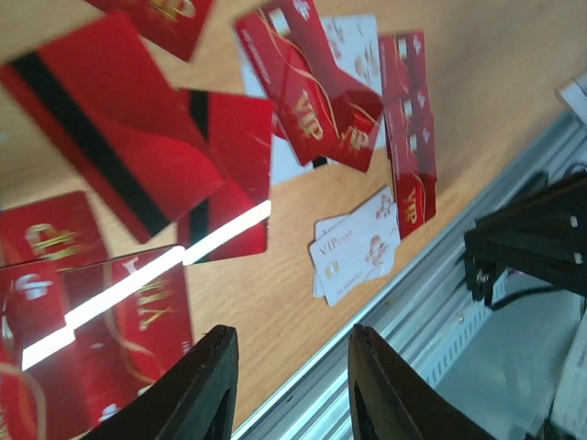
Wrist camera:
In the eye-in-hand camera, the up/down gap between the gripper's aim and the red VIP card near x=90, y=86 is 57 mm up.
The arm brings its fingertips to the red credit card near x=171, y=23 by translating the gripper 54 mm to the left, 80 mm up and 105 mm forward.
The side of the gripper that the red VIP card near x=90, y=86 is on is the left.
The camera depth at the red VIP card near x=90, y=86 is 141 mm.
